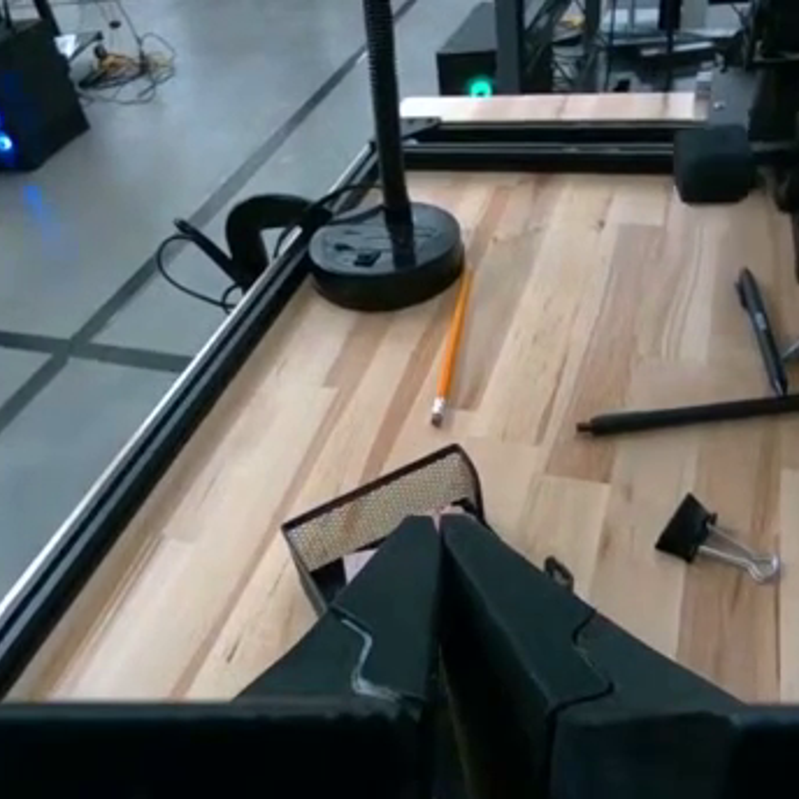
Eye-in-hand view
Relative to my fingertips, how far to the side is the black binder clip at pixel (688, 535) in m? Positive means right.
0.150
how much further forward from the jaw tips to the black binder clip at pixel (688, 535)
[m]
0.253
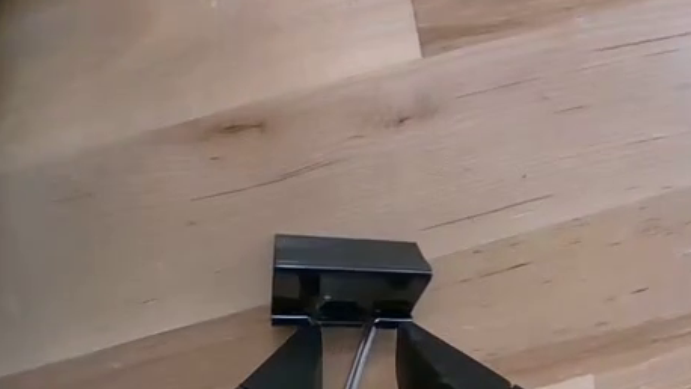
Relative to my fingertips, how far to the side is the black binder clip at pixel (349, 281) in m? Positive means right.
-0.004
